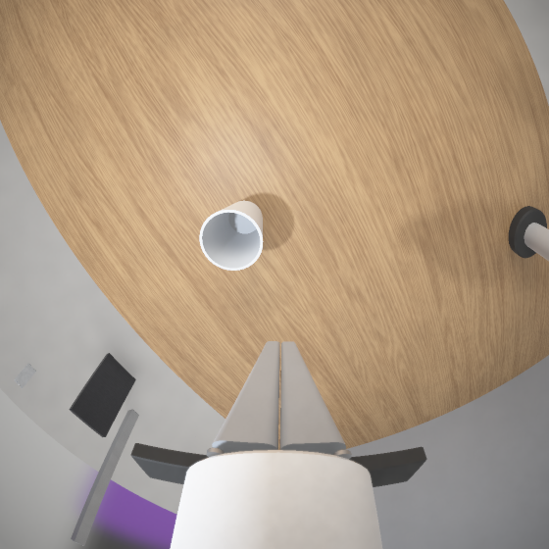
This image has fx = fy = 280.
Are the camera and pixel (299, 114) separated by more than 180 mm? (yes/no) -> Yes
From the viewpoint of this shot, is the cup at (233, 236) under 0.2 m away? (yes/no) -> No
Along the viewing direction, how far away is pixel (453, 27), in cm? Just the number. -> 21.6
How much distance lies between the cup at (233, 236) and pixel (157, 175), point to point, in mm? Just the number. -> 144
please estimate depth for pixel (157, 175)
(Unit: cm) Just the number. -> 35.5
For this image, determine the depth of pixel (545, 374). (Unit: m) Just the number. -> 0.442
